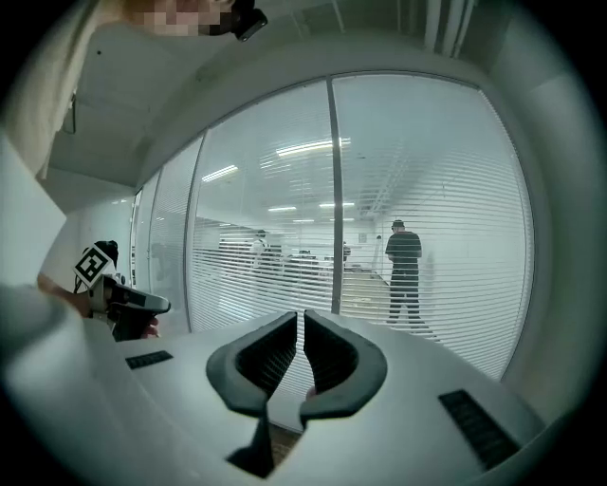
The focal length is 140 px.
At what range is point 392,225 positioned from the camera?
0.542 metres

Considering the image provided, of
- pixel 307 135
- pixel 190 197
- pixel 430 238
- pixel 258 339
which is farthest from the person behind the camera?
pixel 190 197

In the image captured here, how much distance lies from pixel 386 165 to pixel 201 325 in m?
1.563

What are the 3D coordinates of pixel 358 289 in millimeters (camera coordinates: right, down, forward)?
(239, 205, 566)

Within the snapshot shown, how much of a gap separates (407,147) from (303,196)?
57.6cm

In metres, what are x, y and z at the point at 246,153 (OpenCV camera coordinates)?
(-0.374, -0.589, 0.842)

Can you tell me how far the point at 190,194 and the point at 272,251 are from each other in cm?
97.4

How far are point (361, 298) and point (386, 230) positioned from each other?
0.307m

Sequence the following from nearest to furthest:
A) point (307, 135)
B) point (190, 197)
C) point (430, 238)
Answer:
point (430, 238) → point (307, 135) → point (190, 197)

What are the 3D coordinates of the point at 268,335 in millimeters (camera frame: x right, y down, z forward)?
(-19, 55, 73)

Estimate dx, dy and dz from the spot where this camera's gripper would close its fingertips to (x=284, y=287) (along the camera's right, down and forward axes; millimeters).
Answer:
(-80, 177, 578)

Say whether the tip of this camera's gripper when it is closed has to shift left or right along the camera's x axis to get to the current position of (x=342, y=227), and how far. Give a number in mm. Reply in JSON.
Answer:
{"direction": "right", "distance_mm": 186}

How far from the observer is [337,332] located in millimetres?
69

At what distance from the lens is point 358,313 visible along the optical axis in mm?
554

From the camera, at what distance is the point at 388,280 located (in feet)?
1.738

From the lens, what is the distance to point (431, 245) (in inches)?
18.81

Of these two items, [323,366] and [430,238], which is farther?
[430,238]

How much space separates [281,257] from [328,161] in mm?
536

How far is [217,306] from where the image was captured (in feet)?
2.707

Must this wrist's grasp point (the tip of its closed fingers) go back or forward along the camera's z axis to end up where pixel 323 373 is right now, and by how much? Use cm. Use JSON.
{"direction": "back", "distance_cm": 3.4}

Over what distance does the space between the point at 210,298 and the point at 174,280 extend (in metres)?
0.567

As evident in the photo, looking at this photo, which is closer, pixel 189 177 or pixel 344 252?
pixel 344 252

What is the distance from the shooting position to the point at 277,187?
0.740 metres

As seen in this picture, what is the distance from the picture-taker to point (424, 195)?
49.8 centimetres

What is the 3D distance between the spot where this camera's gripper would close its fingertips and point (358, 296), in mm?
551

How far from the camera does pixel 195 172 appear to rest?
3.373 ft

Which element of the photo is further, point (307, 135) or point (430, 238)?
point (307, 135)
